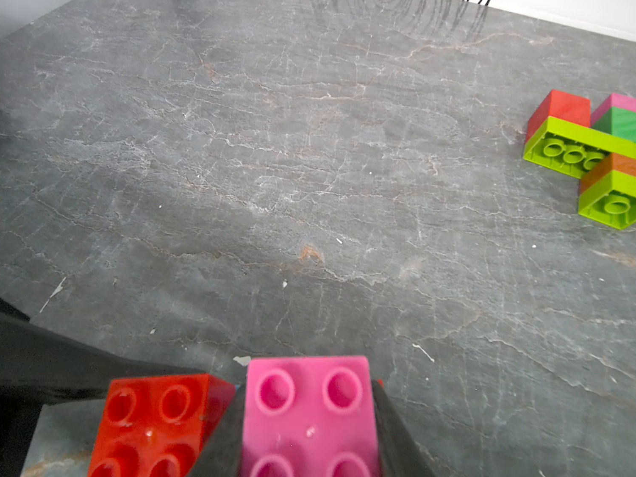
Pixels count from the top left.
1. Please verify whether the lens is less than 13 cm from point (x=148, y=100).
No.
2. From the camera, how far is point (x=256, y=126) in cm?
28.0 cm.
3. Of point (x=8, y=10) and point (x=196, y=350), which has the smaller depth?
Point (x=196, y=350).
4. which is nearer, point (x=380, y=125) or point (x=17, y=373)
Point (x=17, y=373).
5. What's the length of the vector from point (x=148, y=100) to point (x=196, y=350) in cm?
25.5 cm.
